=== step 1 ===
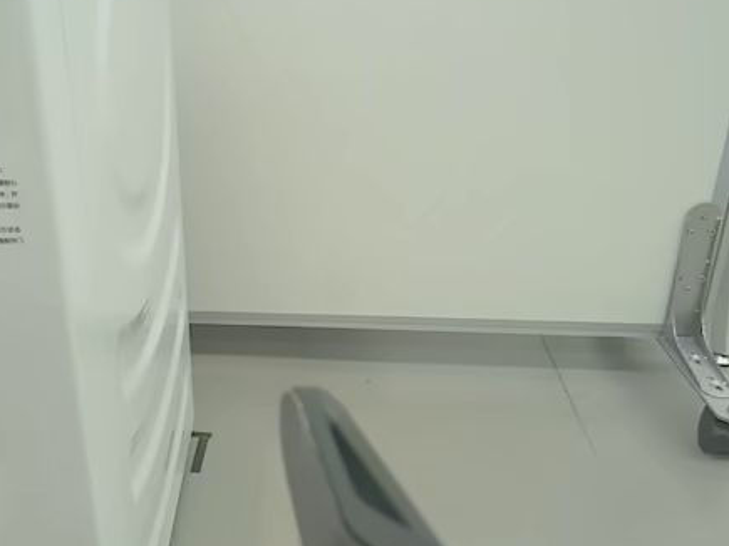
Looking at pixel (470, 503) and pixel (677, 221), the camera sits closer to pixel (470, 503).
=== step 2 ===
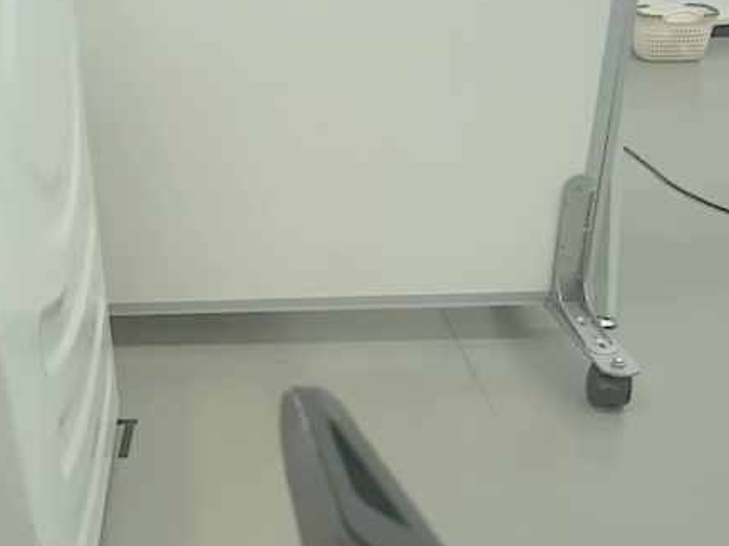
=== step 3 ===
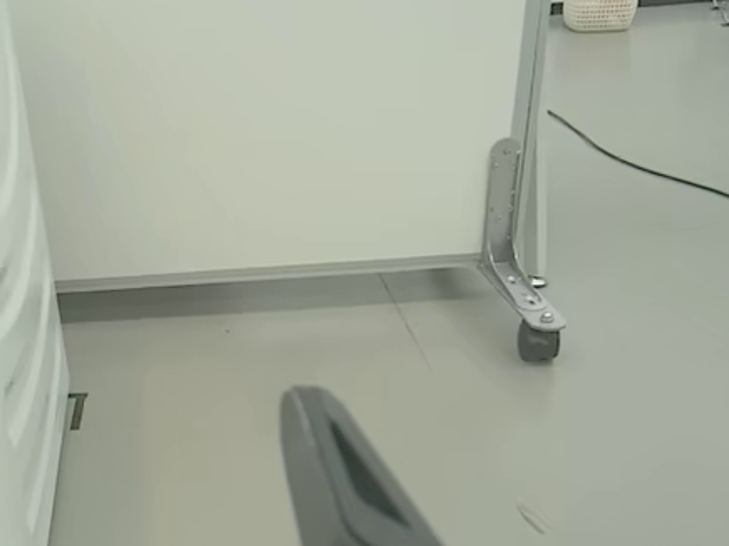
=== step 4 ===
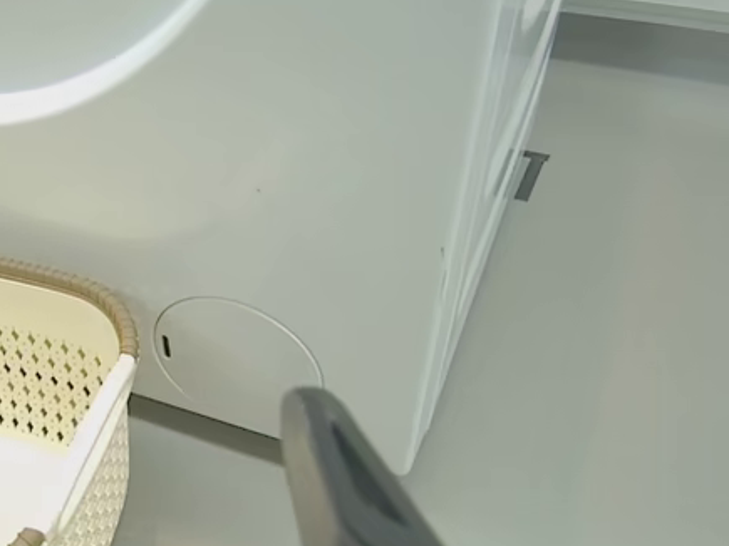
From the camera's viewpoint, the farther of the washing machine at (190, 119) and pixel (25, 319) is pixel (25, 319).
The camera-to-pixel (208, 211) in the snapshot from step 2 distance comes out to 103.2 cm.
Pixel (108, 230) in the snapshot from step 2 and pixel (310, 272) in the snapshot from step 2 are 26.4 cm apart.
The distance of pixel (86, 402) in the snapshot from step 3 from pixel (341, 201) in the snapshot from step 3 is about 41.0 cm.
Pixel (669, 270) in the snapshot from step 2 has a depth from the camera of 144.7 cm.
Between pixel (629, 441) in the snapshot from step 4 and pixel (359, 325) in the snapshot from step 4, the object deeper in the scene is pixel (629, 441) in the snapshot from step 4.
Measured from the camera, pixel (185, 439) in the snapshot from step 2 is 94.4 cm away.
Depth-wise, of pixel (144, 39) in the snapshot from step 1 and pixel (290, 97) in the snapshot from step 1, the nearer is pixel (144, 39) in the snapshot from step 1.
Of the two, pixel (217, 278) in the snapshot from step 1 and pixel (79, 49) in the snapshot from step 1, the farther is pixel (217, 278) in the snapshot from step 1.
